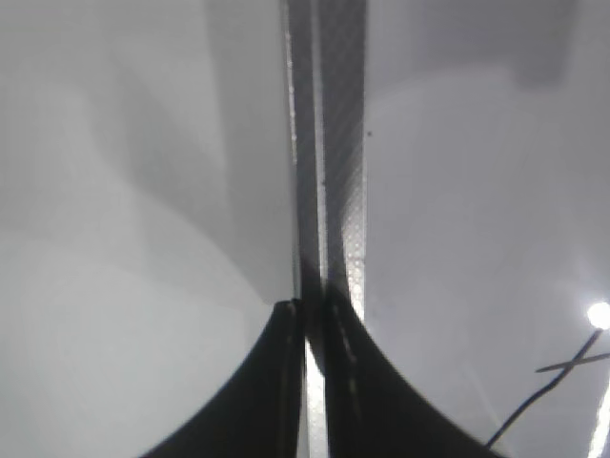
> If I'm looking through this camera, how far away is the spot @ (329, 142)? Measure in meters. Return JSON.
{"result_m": 0.105}
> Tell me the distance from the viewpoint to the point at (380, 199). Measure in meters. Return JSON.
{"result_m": 0.112}
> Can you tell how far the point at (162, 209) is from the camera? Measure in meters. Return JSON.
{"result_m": 0.116}
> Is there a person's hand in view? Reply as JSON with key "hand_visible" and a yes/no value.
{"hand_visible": "no"}
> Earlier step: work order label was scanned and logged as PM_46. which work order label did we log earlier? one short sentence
The logged work order label was PM_46.
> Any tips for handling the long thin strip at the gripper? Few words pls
Grip gently, avoid bending it.
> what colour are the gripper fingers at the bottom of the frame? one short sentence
The gripper fingers are black.
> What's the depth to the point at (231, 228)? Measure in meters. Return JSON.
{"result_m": 0.119}
